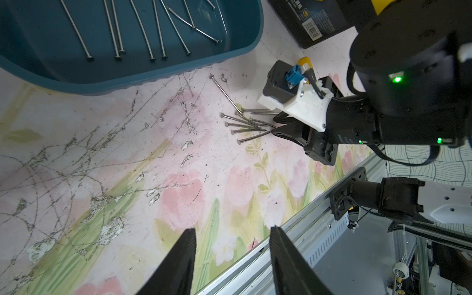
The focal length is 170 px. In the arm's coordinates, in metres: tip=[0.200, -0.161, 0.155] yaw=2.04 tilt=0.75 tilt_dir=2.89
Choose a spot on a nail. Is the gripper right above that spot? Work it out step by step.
Nail: pixel (253, 137)
Going straight down, the gripper lands at: (175, 192)
Offset right in the image ~ 0.127 m
Offset up in the image ~ 0.074 m
Image right, in the arm's axes = (cos(yaw), sin(yaw)) = (cos(2.04), sin(2.04)) = (-0.452, 0.892)
Image up, in the arm's axes = (-sin(yaw), cos(yaw)) = (-0.892, -0.452)
Move = offset right * image right + offset up * image up = 0.127 * (-0.452, 0.892) + 0.074 * (-0.892, -0.452) = (-0.123, 0.080) m
Target = tip + move = (0.200, -0.161) + (-0.123, 0.080) = (0.077, -0.081) m
Distance to move = sqrt((-0.123)**2 + 0.080**2) = 0.147 m
Lined up (within 0.02 m)? 0.147 >= 0.02, so no
